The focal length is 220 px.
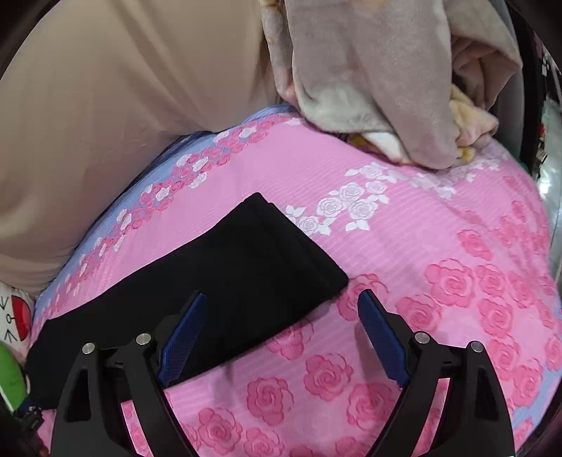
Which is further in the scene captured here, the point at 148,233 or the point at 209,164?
the point at 209,164

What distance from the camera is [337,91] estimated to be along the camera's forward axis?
26.4 centimetres

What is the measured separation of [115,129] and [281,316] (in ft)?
1.464

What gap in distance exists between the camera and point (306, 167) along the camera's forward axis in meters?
0.258

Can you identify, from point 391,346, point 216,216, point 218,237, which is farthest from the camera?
point 216,216

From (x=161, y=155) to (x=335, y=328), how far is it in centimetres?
51.0

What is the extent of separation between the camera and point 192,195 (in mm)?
314

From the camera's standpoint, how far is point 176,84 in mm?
296

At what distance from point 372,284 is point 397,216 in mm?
69

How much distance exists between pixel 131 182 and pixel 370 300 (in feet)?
1.838

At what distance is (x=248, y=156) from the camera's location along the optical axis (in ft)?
1.050

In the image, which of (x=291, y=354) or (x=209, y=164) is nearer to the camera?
(x=291, y=354)

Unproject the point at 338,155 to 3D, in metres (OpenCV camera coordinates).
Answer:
(0.070, -0.103, 0.255)

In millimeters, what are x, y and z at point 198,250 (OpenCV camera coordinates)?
(-88, 13, 213)

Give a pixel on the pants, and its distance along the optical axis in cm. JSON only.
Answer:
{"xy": [246, 274], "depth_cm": 17.9}

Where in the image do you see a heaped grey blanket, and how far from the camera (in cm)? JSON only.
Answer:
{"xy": [379, 88], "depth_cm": 21.6}

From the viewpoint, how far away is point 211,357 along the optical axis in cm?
14.4

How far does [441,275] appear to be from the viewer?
0.417 feet

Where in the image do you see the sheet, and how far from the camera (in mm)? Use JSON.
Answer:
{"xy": [439, 281], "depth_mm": 125}

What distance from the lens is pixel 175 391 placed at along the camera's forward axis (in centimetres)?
13.5
